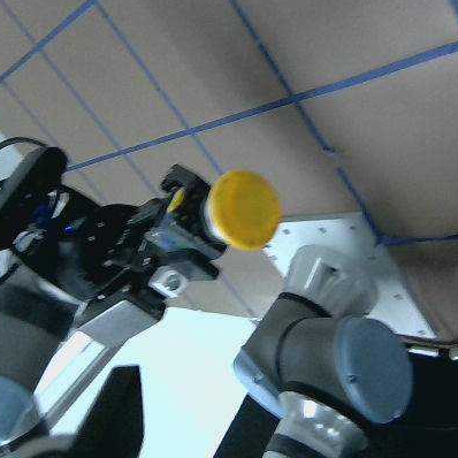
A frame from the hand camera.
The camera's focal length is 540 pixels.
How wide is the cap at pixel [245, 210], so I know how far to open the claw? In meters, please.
0.048 m

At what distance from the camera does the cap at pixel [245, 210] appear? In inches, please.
Roughly 13.5 in.

